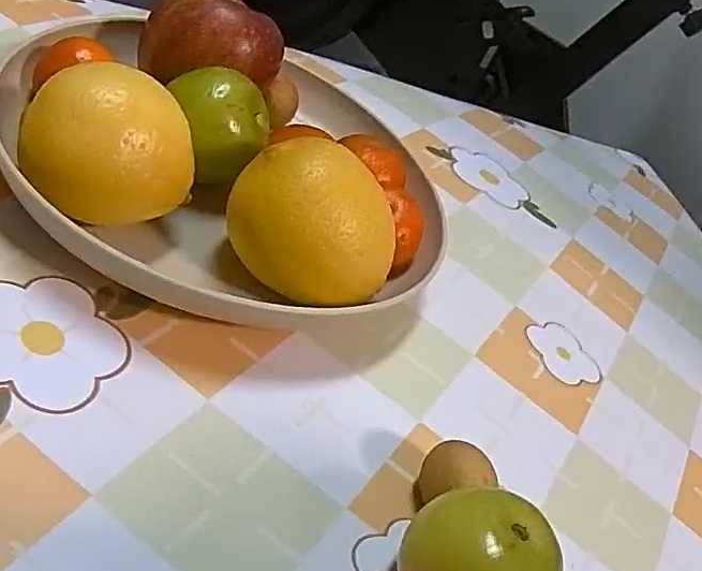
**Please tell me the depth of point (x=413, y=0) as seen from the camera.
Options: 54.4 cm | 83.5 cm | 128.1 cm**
128.1 cm

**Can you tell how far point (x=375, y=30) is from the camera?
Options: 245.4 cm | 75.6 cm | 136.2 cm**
136.2 cm

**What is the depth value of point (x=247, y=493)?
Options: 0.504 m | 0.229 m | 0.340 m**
0.229 m

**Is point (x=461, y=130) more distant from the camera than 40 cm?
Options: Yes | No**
Yes

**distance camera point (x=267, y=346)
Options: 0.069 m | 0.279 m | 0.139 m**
0.279 m

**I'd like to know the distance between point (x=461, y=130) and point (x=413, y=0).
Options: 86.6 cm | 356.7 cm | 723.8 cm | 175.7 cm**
86.6 cm

